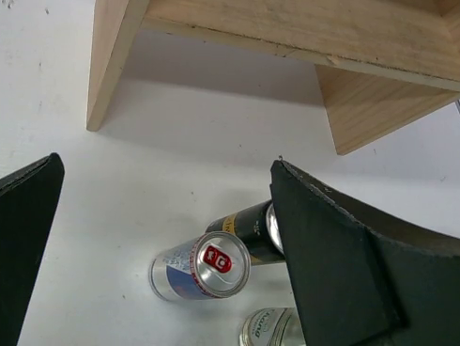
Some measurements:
measured fingertip distance to the blue-silver can at <200, 268>: 7.2 inches.
